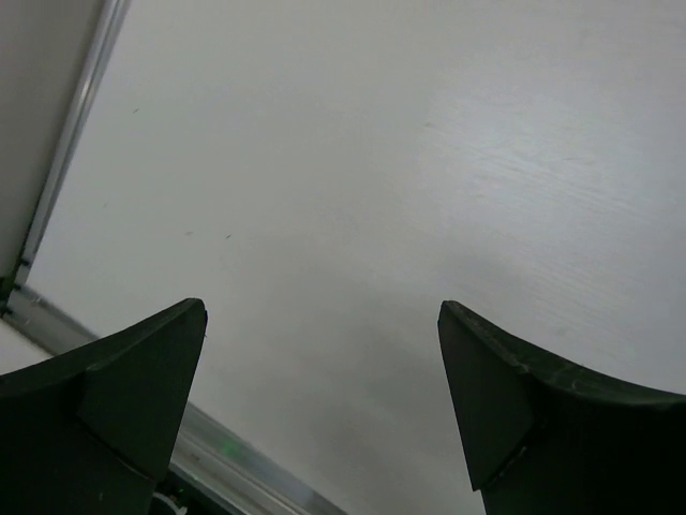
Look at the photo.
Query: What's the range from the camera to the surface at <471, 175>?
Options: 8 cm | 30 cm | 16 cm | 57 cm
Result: 30 cm
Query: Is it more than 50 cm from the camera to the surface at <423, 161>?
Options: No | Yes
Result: No
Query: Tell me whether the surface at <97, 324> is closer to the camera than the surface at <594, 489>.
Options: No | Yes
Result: No
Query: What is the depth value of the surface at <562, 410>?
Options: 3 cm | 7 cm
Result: 7 cm
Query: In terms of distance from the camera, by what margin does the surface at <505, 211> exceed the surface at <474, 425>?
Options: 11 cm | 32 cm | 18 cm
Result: 18 cm
